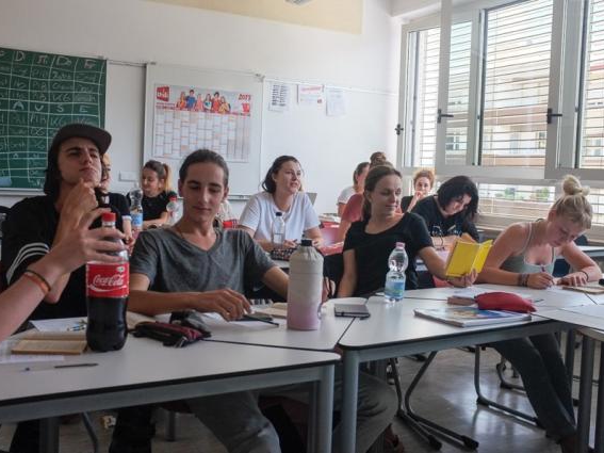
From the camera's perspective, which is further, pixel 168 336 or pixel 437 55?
pixel 437 55

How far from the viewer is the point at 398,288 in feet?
7.46

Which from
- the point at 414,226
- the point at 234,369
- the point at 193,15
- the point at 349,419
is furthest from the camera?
the point at 193,15

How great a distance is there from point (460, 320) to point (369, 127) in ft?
17.1

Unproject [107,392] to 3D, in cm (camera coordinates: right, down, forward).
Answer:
(-38, 32, 123)

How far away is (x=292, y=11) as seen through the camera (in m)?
6.39

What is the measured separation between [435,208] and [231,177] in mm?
2469

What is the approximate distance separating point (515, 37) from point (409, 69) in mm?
1741

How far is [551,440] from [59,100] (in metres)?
4.66

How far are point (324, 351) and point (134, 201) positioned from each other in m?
3.47

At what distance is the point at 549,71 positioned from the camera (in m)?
4.99

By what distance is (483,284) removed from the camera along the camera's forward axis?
2756 millimetres

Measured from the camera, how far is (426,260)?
2683mm

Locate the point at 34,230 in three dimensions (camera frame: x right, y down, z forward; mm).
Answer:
(-792, 13, 1876)

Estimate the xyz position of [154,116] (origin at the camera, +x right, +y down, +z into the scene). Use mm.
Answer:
(-1352, -1010, 5793)

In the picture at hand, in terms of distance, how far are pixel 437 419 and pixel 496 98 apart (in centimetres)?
337

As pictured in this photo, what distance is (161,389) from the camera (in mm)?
1289

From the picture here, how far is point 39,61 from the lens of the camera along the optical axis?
5.37 metres

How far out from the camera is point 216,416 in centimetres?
161

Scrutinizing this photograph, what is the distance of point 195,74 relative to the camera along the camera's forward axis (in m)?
5.94

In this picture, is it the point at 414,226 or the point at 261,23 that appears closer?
the point at 414,226

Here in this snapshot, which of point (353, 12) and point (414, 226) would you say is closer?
point (414, 226)

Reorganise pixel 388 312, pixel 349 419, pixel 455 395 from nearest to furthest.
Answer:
pixel 349 419 → pixel 388 312 → pixel 455 395
